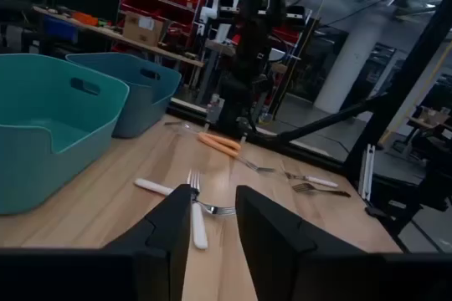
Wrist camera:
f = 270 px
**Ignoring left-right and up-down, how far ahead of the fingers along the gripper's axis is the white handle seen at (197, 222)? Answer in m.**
0.223 meters

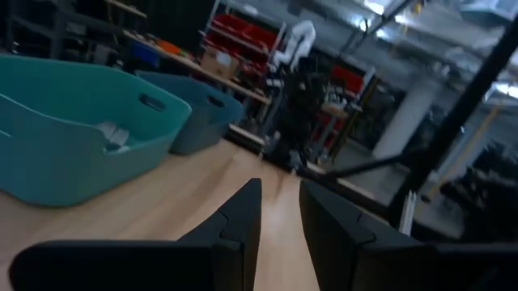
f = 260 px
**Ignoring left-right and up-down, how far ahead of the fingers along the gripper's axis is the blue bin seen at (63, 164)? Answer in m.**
0.150 meters

